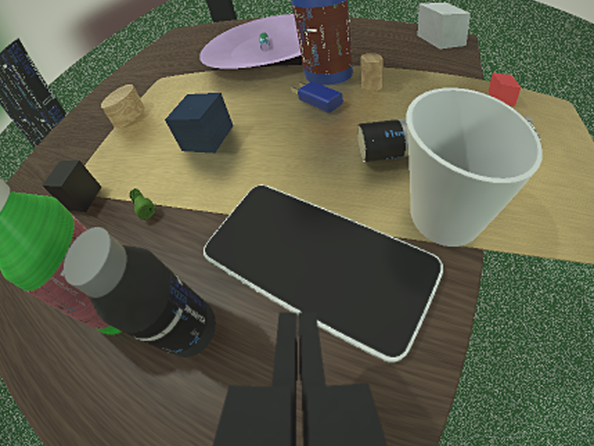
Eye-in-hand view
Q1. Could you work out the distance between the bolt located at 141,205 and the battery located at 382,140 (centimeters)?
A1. Roughly 21.1cm.

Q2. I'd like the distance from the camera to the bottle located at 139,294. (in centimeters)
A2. 12.7cm.

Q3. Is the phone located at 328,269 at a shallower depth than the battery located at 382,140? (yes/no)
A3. Yes

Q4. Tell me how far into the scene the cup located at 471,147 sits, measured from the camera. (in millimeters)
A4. Depth: 194mm.

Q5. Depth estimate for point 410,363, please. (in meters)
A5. Maybe 0.163m.

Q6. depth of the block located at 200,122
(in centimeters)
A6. I'd estimate 26.3cm.

